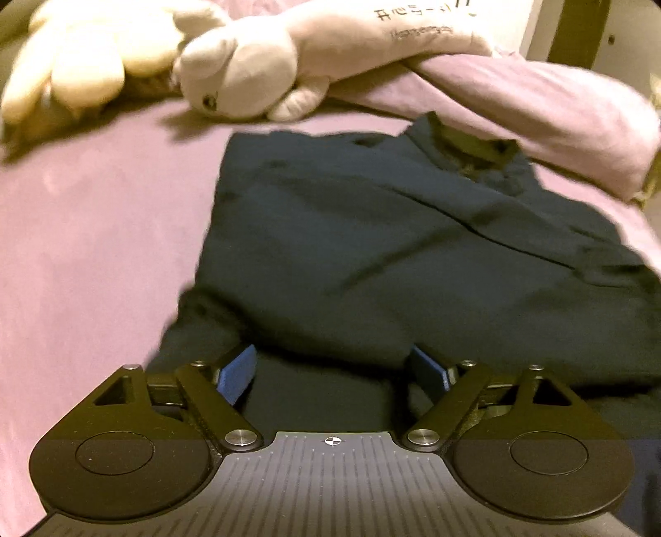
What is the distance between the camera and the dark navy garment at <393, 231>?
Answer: About 8 inches.
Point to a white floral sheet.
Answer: I can't find the white floral sheet in this picture.
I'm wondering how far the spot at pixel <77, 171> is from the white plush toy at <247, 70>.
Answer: Around 11 inches, point to point.
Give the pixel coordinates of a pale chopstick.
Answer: I don't see a pale chopstick.
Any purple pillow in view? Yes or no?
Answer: yes
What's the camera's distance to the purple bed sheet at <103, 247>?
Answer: Maybe 9 inches.
